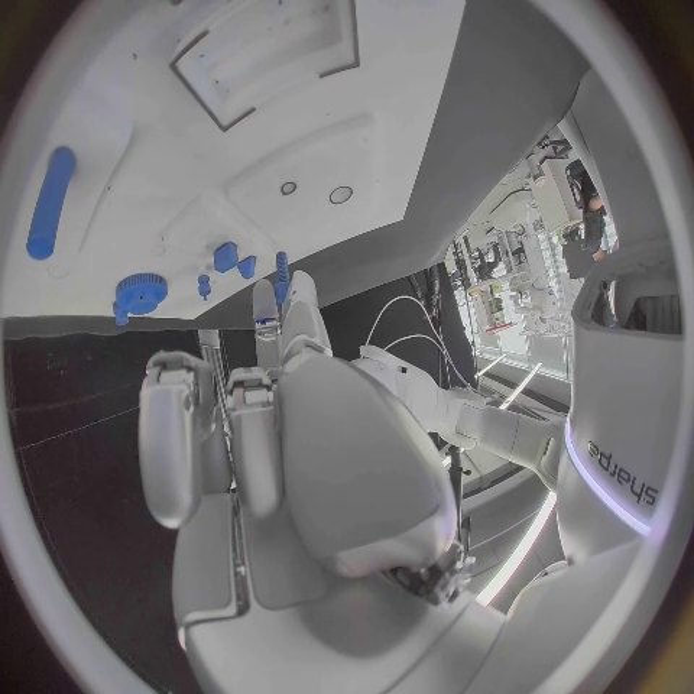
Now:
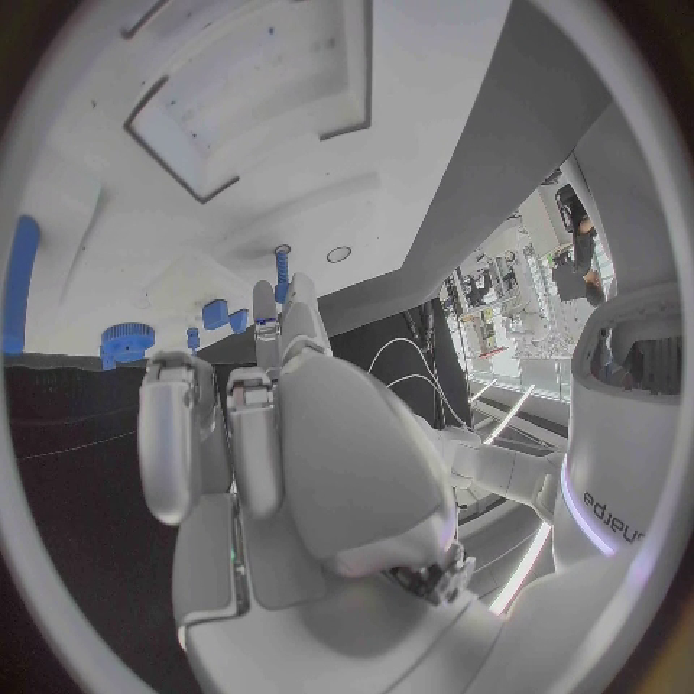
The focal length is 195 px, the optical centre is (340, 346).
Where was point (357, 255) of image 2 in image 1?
[359, 197]
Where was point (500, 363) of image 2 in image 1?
[508, 339]
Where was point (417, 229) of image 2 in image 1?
[415, 174]
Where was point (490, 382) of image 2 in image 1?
[497, 358]
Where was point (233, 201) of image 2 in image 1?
[247, 138]
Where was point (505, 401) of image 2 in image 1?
[512, 378]
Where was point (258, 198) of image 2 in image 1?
[268, 135]
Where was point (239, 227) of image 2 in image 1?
[251, 164]
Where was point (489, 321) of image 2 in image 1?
[498, 295]
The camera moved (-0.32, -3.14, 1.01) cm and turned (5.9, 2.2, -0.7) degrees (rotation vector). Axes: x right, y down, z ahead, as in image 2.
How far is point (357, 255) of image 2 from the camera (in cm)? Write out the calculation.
Same point in image 1: (359, 197)
Lens distortion: too large to triangulate
Depth ≈ 18.3 cm
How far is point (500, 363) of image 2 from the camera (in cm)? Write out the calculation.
Same point in image 1: (508, 339)
Lens distortion: too large to triangulate
Depth ≈ 307.7 cm
